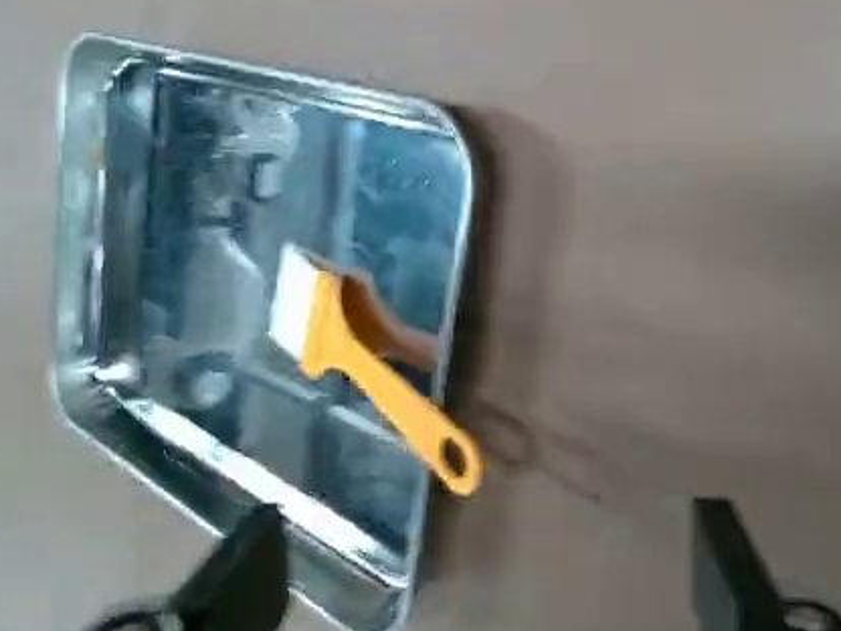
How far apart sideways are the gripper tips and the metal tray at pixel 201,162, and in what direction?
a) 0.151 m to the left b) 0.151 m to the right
a
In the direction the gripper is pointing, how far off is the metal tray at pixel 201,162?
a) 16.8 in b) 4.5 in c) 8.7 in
c
